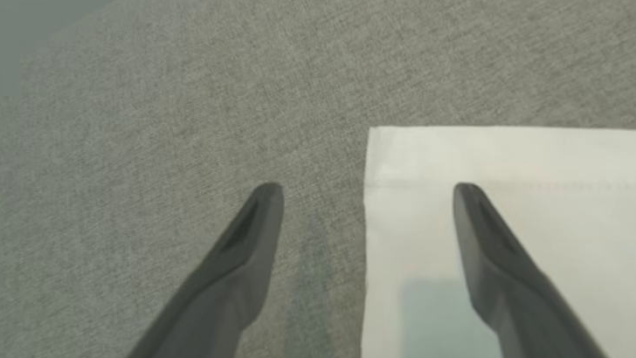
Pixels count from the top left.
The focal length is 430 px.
Give the 3D distance separating the white sleeve at pixel [626, 239] and the point at [161, 223]. Roughly is fine. Answer: 15 centimetres
Give the 3D distance separating the point at [484, 114] and the point at [484, 184]. Roughly is fine. Answer: 2 centimetres
Give the 3D distance separating the point at [208, 339] and the point at [134, 247]. Roughly is fine. Answer: 10 centimetres
Give the 3D distance separating the point at [371, 31] and the point at [565, 144]. Roughly is fine. Answer: 8 centimetres
From the camera's point of view, is the point at [134, 247] or the white sleeve at pixel [626, 239] farther away? Answer: the point at [134, 247]
What distance separates the point at [371, 31] from the camera? Roughly is fine. Answer: 15 centimetres
Compared with the point at [208, 339], is the point at [565, 144] farther from the camera? Write 1 for yes and 0 for no. Answer: 1
Give me the range from the camera to the point at [484, 114]. Roughly is fine. Answer: 13 centimetres
